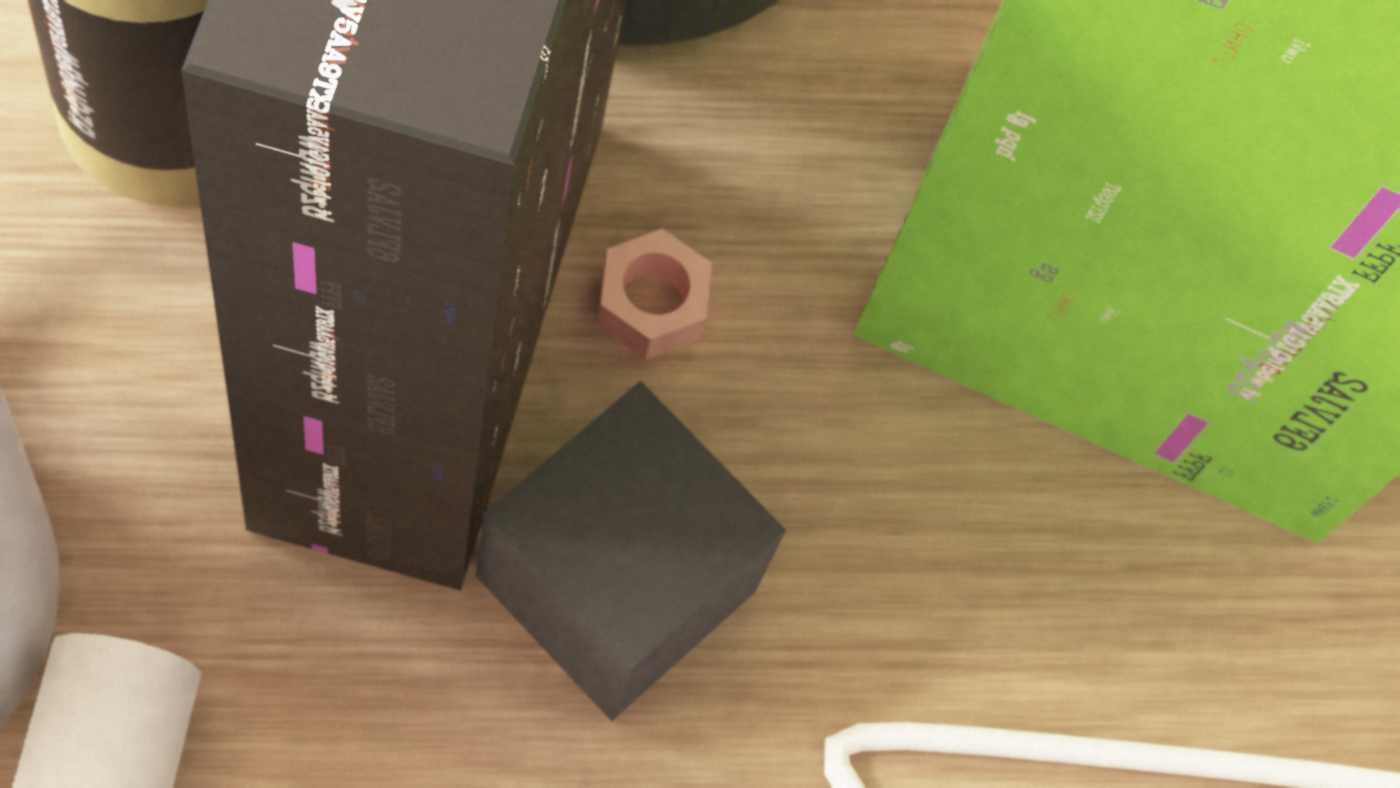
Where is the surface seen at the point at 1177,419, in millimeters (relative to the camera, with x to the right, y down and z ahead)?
(84, 4, 445)

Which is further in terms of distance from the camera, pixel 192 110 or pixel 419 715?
pixel 419 715

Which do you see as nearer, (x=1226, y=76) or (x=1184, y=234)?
(x=1226, y=76)

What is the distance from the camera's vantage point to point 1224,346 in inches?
16.36

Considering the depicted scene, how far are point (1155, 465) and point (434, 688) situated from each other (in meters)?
0.14

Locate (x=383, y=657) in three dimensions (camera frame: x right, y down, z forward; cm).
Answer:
(-5.5, 4.6, 43.6)

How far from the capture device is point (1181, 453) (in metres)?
0.46

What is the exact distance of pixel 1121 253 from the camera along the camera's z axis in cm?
40.3

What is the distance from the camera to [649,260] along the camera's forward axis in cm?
46.3

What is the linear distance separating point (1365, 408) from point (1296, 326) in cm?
2.4

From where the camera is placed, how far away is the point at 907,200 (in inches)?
18.95

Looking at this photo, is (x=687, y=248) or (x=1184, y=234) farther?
(x=687, y=248)

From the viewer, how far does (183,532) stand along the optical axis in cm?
44.0

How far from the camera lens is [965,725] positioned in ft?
1.46

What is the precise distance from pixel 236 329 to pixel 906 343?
0.15 m

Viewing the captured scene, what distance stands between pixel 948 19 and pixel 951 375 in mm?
77

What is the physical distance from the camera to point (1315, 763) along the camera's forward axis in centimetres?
44.6

